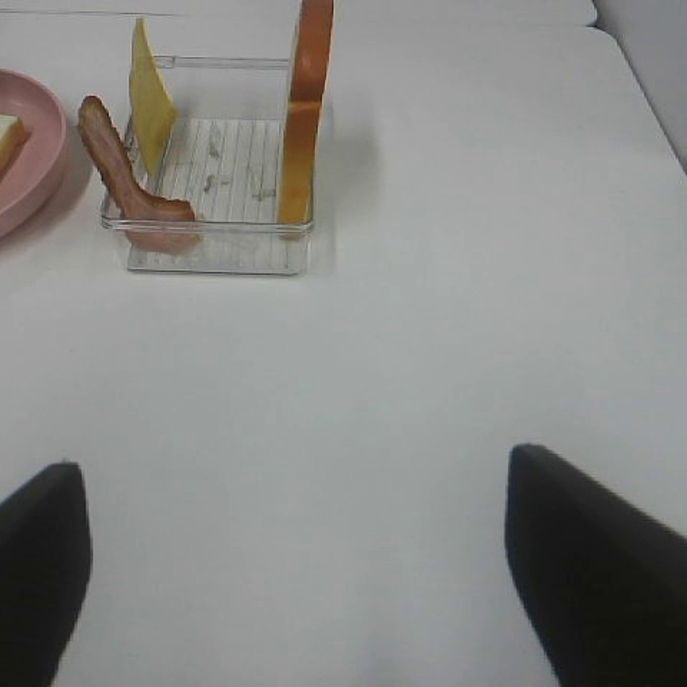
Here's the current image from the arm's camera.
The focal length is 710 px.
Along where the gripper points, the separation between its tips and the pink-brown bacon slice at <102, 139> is 35.0 cm.
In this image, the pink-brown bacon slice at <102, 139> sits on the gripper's left.
